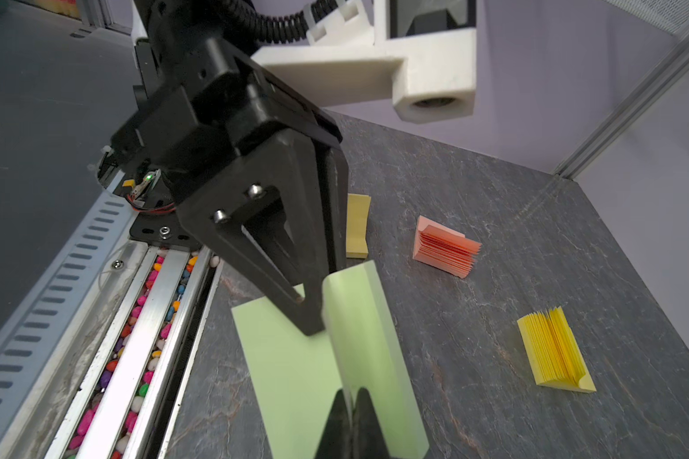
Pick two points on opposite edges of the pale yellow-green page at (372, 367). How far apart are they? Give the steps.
Real size ~ 2.3 cm
Endpoints: (342, 377), (402, 358)
Size in pixels = sqrt((402 - 342)**2 + (377 - 358)**2) = 63 px
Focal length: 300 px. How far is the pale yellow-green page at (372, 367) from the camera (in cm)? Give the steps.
Distance = focal length * real size / size in pixels = 300 * 2.3 / 63 = 11.0 cm
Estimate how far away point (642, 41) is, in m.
0.56
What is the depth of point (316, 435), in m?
0.13
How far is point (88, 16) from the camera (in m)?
0.51
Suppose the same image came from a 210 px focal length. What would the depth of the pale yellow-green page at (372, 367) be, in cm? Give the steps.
Distance = focal length * real size / size in pixels = 210 * 2.3 / 63 = 7.7 cm
